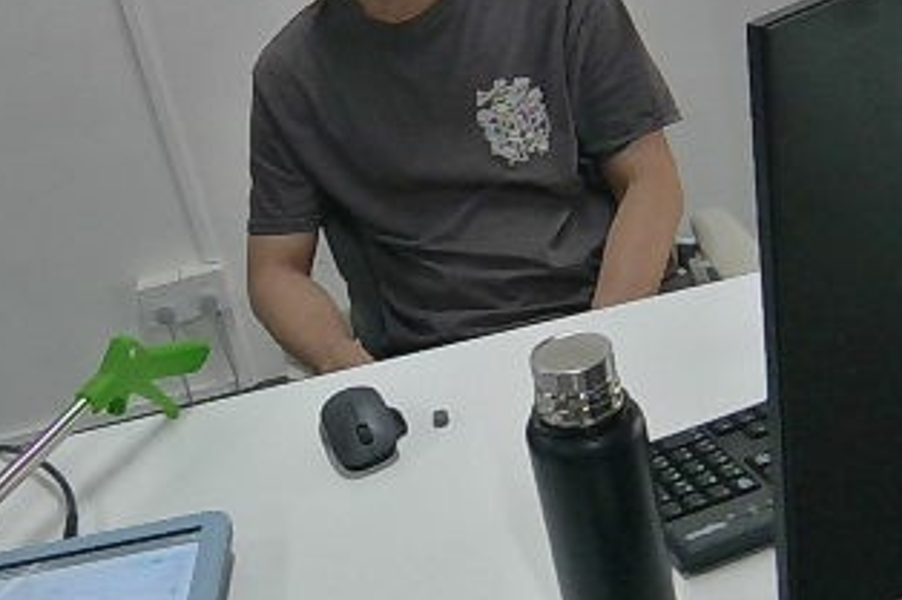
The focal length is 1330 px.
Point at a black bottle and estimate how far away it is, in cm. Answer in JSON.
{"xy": [590, 449], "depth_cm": 75.4}
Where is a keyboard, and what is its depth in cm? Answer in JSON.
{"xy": [710, 472], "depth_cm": 96.7}
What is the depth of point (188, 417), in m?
1.27
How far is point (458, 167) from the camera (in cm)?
155.8
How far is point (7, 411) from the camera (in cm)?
264.9
